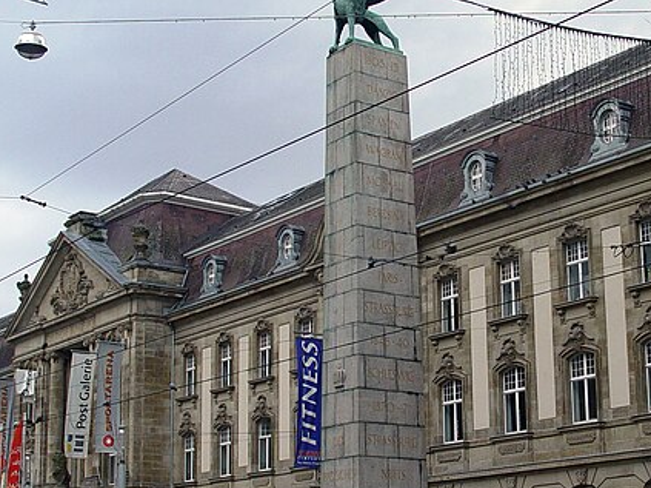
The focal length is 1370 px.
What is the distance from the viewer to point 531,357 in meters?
45.5

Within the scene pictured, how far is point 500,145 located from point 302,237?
13966 mm

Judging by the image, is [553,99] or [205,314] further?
[205,314]

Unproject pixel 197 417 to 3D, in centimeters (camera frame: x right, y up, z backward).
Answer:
(-611, -834, -6587)

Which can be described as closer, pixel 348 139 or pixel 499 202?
pixel 348 139

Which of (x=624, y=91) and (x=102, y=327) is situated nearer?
(x=624, y=91)

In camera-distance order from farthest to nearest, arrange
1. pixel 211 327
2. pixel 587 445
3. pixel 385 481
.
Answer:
1. pixel 211 327
2. pixel 587 445
3. pixel 385 481

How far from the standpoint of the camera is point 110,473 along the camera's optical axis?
68.3 m

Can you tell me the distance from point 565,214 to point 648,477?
9309mm

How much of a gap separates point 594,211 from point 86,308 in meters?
34.7

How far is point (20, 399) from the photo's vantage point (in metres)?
47.1

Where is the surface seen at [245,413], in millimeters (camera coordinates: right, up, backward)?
(-3626, -7683, -62264)

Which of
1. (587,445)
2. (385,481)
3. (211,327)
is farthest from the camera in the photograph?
(211,327)

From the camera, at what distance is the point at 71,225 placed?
251 feet

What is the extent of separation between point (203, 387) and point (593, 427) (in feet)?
89.0

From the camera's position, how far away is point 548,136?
46884 millimetres

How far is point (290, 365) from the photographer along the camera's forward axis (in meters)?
59.1

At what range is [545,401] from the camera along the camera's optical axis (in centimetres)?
4469

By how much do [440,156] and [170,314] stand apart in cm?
2068

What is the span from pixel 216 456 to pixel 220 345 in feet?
17.0

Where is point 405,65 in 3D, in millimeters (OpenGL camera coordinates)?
(1977, 4403, -33873)

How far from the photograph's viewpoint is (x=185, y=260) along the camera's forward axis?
70.5 meters

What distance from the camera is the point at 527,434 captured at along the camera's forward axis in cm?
4503
